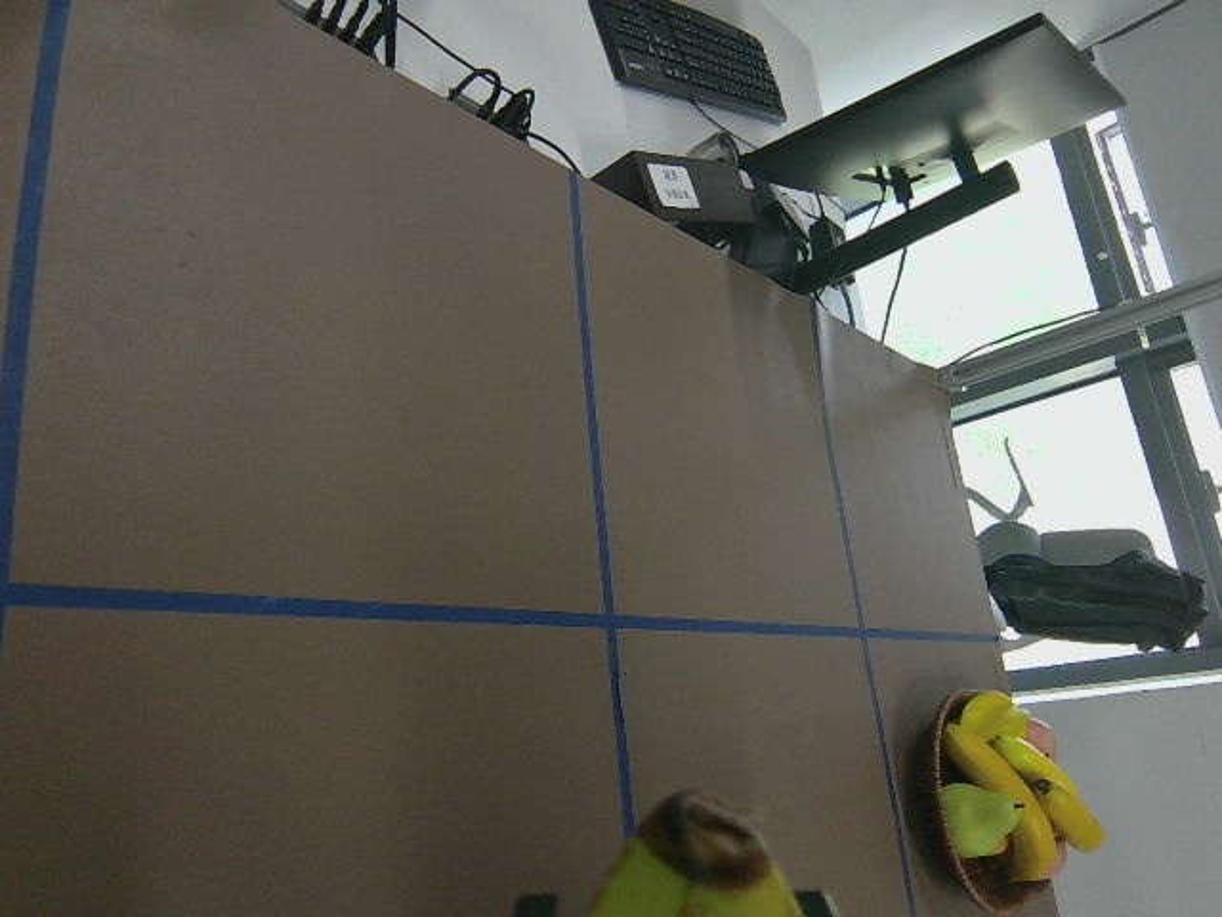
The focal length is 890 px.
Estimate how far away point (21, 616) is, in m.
0.38
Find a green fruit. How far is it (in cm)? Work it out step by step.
Position in the image: (982, 816)
Edge pixels: (948, 820), (1018, 820)
Apparent size = 1018 − 948 = 70 px
Actual size ≈ 6.7 cm
Distance = focal length × actual size / apparent size = 890 × 6.7 / 70 = 85.2 cm
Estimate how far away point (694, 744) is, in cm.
69.1
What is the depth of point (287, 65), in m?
0.57
